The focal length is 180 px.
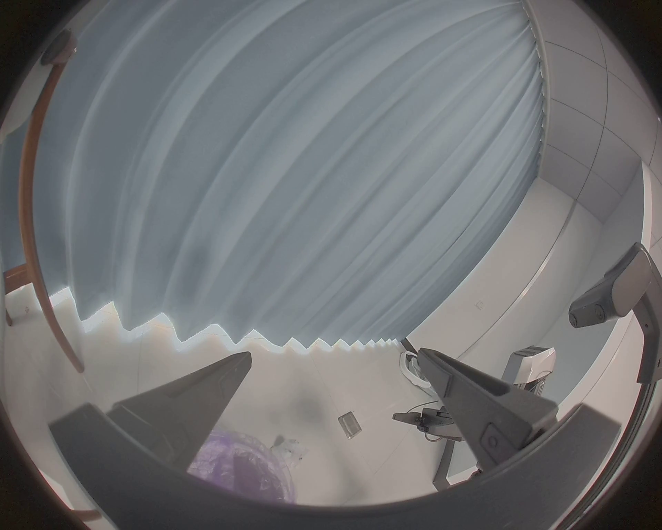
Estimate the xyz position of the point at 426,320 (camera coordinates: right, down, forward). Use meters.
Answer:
(1.062, 0.600, 1.800)

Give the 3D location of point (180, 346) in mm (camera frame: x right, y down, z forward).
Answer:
(-547, 292, 493)

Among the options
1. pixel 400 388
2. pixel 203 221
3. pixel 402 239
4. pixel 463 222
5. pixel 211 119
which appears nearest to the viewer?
pixel 211 119

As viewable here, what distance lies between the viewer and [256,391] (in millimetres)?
569

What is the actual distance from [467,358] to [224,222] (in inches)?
86.92

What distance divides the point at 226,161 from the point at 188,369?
652 mm

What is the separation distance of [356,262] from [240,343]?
0.602 m

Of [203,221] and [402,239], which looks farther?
[402,239]

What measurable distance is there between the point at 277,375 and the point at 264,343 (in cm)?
16.8

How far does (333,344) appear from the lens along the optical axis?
1053 mm

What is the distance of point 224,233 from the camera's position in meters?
0.348

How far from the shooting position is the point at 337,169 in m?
0.430

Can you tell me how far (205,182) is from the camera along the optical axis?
32.0 cm

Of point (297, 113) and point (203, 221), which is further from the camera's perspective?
point (203, 221)

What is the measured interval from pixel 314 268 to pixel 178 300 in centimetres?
43.3

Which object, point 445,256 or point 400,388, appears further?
point 400,388

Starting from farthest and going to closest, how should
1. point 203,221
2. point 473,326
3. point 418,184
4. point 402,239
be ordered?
point 473,326, point 402,239, point 418,184, point 203,221

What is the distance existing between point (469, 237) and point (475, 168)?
0.513 meters

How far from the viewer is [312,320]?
765mm

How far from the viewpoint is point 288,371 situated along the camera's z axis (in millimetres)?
746

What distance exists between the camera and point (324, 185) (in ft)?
1.466

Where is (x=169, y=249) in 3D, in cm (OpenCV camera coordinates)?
(-41.6, -4.3, 35.9)

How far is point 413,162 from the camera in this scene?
19.46 inches
